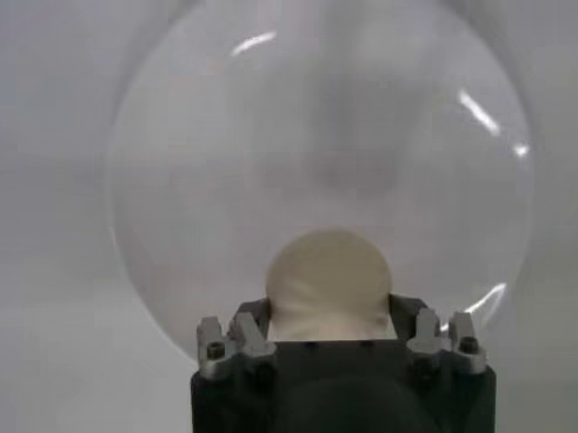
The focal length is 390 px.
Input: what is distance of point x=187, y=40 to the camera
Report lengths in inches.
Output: 11.1 in
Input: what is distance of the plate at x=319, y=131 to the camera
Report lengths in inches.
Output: 12.0 in
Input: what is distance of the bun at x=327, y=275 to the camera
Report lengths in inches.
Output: 8.8 in
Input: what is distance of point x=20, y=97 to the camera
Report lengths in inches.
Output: 11.9 in
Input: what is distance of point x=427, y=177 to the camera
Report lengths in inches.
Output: 12.0 in
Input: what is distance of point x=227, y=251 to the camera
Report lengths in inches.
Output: 12.1 in
